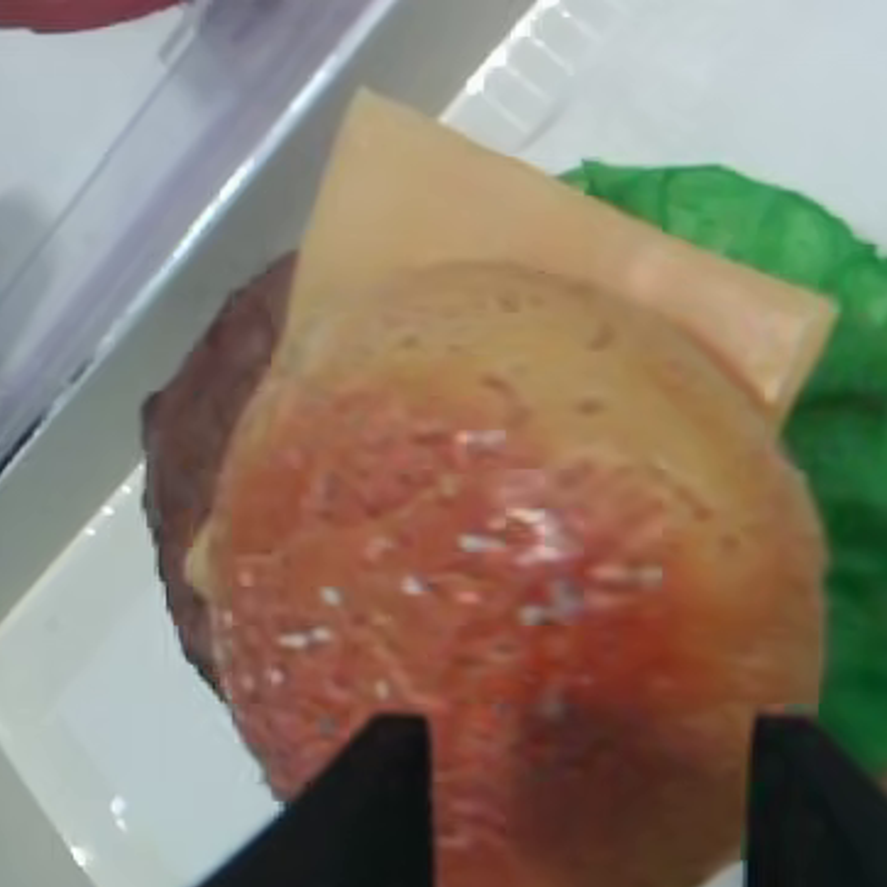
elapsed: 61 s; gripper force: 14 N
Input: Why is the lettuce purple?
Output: The lettuce isn't purple; it's green.
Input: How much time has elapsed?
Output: 61 s
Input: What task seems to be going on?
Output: Assembling a burger
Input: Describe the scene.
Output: A glossy bun top with pale seeds sits near the gripper's black fingers, over a pale orange cheese slice and a brown patty. Green lettuce is on the right, and white trays or containers surround the food. A clear plastic edge and a bit of something red show at the upper left.
Input: What forward distance along the gripper's axis separates the fingertips from the cheese slice at (450, 206)?
Output: about 7.6 cm
Input: In the wrist-mounted camera's frame, is an up or a down shift needed to point at the cheese slice at (450, 206)?
Output: up
Input: How far forward is the seeded top bun at (524, 673), measured from the fingertips along where the gripper points?
Output: about 0.9 cm
